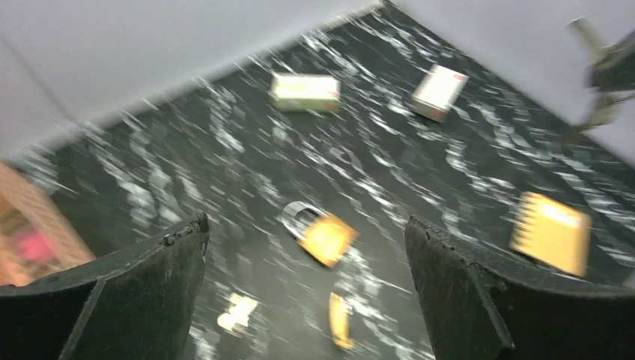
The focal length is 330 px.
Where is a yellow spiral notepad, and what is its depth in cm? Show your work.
Pixel: (552, 232)
Opposite edges: (518, 217), (588, 248)
Span in the image = √((588 - 518)² + (248 - 217)²) = 77 px
Real span ≈ 10.8 cm
Depth = focal length × real span / span in the image = 330 × 10.8 / 77 = 46.3 cm
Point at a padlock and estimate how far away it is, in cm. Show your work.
Pixel: (325, 238)
Opposite edges: (286, 207), (344, 251)
Span in the image = √((344 - 286)² + (251 - 207)²) = 73 px
Real span ≈ 11.0 cm
Depth = focal length × real span / span in the image = 330 × 11.0 / 73 = 49.7 cm
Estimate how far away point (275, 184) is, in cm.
52.0
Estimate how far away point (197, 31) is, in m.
0.606
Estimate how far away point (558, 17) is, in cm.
55.0
